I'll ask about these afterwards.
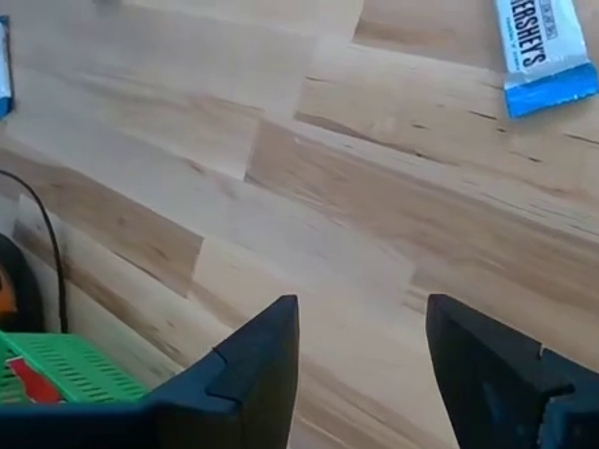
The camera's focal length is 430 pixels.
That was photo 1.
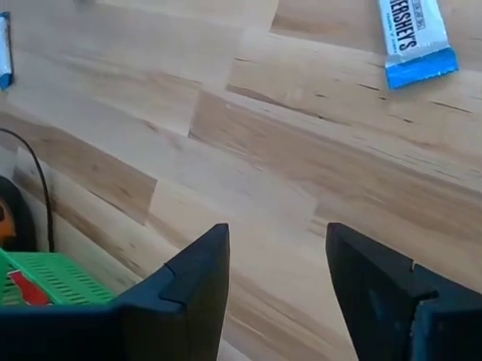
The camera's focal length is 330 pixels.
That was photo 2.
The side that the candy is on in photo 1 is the right.
